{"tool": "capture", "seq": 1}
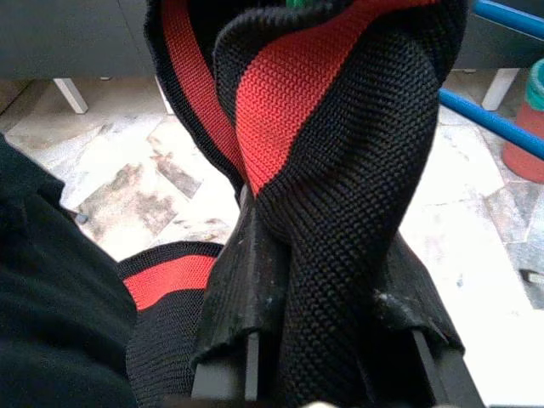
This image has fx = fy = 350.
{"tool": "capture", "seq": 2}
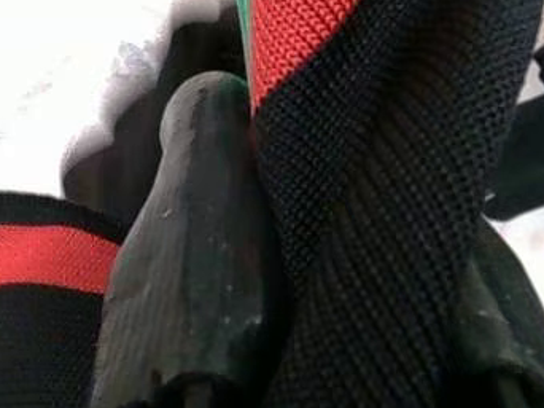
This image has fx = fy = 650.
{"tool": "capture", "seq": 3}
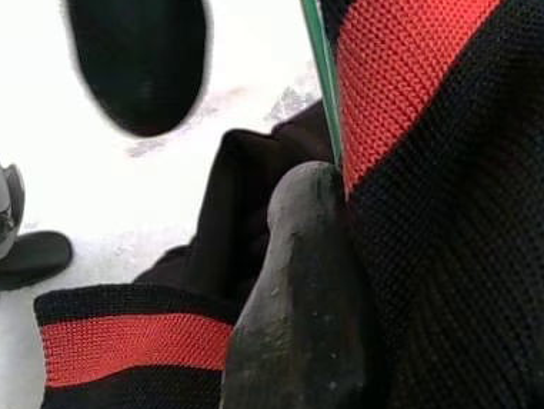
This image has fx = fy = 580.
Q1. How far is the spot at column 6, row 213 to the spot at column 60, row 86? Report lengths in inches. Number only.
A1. 17.7

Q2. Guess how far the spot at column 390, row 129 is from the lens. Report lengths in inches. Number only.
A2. 2.3

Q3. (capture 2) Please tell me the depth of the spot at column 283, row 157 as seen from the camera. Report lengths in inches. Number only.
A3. 2.4

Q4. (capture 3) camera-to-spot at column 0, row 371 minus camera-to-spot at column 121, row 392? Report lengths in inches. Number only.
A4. 26.7

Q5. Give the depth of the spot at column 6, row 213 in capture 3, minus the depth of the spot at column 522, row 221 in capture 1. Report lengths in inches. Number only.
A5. -13.5

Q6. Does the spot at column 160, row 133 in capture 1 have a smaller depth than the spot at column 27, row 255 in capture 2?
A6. No.

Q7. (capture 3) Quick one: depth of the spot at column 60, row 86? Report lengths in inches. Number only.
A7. 35.3

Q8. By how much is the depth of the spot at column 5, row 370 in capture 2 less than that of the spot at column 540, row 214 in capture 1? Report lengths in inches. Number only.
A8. 29.7

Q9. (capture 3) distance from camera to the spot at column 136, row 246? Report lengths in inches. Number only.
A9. 33.2

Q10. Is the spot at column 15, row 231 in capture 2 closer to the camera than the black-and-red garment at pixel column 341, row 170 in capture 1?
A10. No.

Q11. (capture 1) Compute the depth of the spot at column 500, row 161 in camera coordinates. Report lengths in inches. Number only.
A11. 37.4

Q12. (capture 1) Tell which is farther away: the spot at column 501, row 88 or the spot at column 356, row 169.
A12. spot at column 501, row 88

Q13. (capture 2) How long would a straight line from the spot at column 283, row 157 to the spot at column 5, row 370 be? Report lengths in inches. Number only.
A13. 2.3

